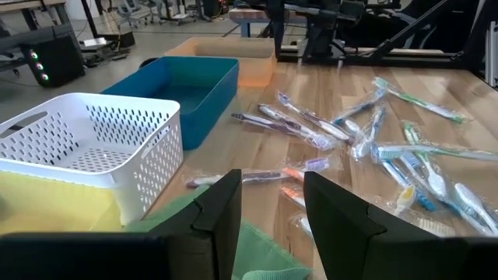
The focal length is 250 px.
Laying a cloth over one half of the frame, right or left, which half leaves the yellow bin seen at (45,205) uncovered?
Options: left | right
right

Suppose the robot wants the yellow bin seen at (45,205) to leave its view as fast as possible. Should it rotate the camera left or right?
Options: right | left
right

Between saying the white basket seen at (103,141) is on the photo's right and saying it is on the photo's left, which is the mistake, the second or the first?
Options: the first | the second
the first

